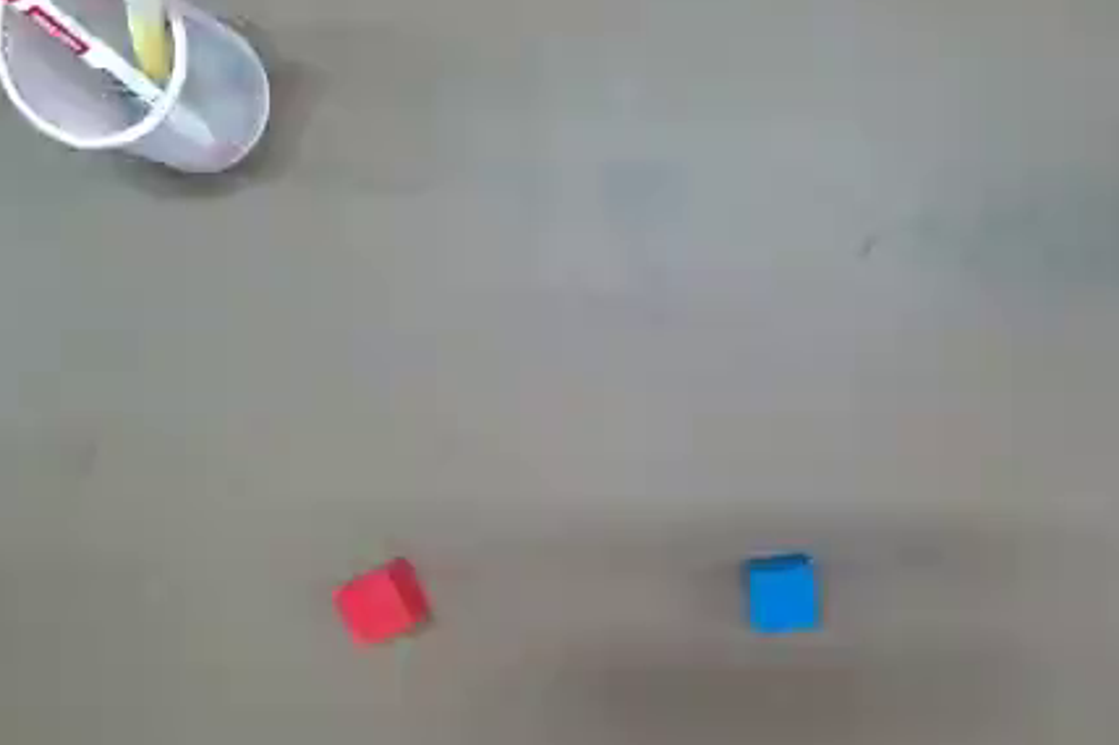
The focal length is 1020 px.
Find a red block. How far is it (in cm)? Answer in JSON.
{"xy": [380, 602], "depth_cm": 55.6}
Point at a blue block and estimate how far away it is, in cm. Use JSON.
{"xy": [780, 592], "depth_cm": 55.3}
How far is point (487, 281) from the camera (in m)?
0.563
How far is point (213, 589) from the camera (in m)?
0.594
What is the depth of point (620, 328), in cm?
56.6
